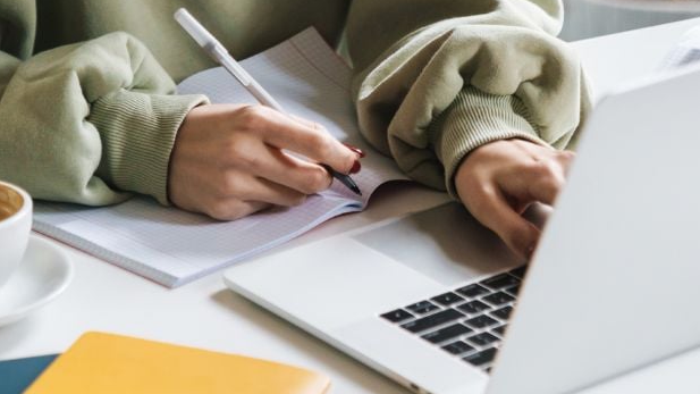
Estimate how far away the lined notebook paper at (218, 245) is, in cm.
168.4
